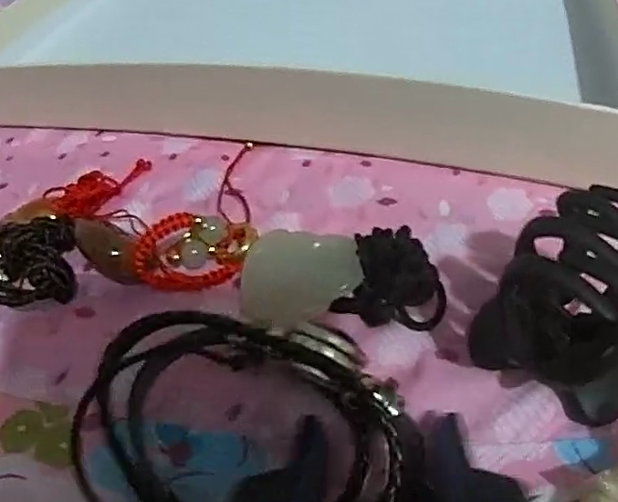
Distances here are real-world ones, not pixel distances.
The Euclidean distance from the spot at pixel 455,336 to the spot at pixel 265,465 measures 6 centimeters.
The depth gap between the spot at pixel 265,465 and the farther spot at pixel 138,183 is 8 centimeters.
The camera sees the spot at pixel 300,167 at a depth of 19 centimeters.
